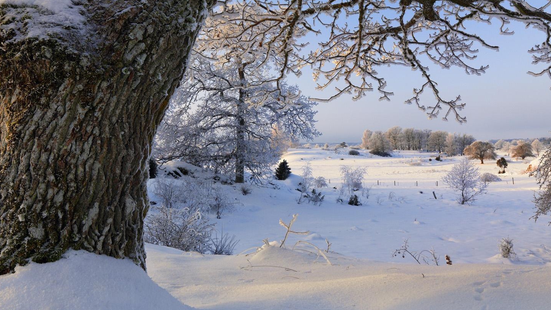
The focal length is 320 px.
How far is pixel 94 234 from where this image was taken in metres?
1.34

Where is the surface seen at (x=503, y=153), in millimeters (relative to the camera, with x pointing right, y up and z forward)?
(29379, 392, 45296)

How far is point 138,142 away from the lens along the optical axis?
1449mm

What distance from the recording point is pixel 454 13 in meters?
4.12

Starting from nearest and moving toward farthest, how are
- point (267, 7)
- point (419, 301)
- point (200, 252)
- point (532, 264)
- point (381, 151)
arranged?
point (419, 301) < point (267, 7) < point (200, 252) < point (532, 264) < point (381, 151)

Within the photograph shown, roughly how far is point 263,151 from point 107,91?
1235 cm

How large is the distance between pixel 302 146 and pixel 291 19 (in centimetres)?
5591

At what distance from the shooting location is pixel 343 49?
15.5 ft

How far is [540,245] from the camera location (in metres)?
8.88

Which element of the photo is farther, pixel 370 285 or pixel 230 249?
pixel 230 249

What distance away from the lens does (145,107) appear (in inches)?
56.1

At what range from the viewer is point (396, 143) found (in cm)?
6309

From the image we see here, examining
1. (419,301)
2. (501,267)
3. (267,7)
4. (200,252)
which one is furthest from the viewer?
(200,252)

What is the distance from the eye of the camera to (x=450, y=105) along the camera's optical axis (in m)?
3.82

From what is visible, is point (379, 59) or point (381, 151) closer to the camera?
point (379, 59)

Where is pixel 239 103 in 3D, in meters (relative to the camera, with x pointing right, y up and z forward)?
(-1.57, 2.24, 13.40)

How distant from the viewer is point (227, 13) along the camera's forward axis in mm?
2322

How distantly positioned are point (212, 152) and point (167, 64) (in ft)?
41.1

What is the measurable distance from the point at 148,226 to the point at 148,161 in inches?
175

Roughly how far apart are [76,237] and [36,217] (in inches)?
6.9

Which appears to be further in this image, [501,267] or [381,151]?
[381,151]

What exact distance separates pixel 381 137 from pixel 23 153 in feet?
192

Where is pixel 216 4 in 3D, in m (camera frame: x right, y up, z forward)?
(-0.36, 0.91, 1.83)
